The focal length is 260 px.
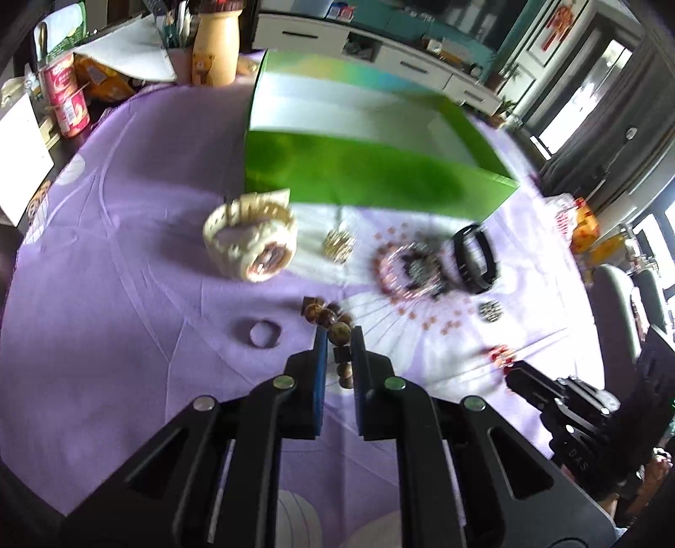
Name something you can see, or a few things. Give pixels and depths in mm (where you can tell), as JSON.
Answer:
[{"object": "brown wooden bead bracelet", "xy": [331, 320]}, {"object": "cream watch", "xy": [253, 240], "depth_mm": 142}]

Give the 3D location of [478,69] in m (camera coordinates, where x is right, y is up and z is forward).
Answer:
(1.190, 1.668, 1.459)

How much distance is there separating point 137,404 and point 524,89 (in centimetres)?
309.6

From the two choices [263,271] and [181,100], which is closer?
[263,271]

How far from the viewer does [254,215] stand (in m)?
0.185

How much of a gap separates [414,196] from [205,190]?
0.185 m

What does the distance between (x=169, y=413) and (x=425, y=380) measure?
0.581ft

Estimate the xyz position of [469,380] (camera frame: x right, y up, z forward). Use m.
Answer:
(0.110, -0.095, 0.181)

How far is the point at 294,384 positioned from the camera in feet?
0.253

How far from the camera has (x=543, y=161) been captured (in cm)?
183.7

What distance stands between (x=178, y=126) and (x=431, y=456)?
0.336m

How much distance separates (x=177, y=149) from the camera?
0.204 metres

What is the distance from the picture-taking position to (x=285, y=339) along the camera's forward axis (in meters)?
0.159

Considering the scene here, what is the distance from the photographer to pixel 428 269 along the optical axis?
222mm

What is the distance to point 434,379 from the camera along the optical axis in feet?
0.572

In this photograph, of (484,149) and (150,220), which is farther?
(484,149)

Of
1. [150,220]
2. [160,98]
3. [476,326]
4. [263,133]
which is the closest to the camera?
[263,133]

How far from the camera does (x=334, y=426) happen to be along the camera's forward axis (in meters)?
0.140
